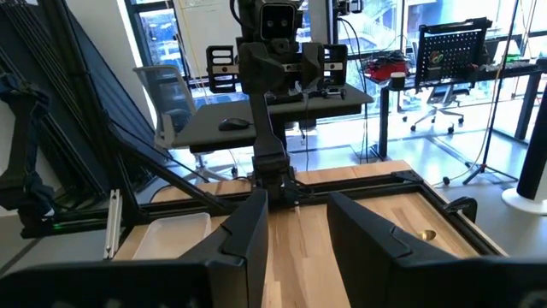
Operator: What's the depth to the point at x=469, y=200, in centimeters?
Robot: 58.6
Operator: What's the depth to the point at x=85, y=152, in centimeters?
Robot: 257.6
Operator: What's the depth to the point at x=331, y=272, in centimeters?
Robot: 49.9
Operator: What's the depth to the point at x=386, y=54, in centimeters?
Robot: 257.9
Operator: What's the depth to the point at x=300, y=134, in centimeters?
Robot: 352.2
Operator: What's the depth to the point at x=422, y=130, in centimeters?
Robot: 326.4
